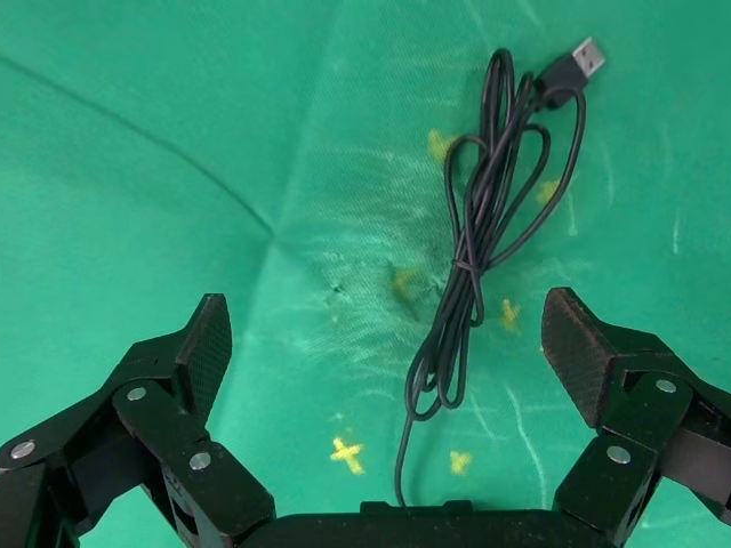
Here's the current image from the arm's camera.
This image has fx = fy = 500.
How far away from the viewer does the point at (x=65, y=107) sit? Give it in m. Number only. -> 0.187
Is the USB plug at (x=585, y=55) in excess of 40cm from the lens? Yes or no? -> no
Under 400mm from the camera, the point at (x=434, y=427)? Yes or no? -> yes
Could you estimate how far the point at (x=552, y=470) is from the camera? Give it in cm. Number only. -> 27.1
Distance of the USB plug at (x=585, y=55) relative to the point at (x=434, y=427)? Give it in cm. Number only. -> 18.4
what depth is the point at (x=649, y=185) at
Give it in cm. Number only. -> 23.8
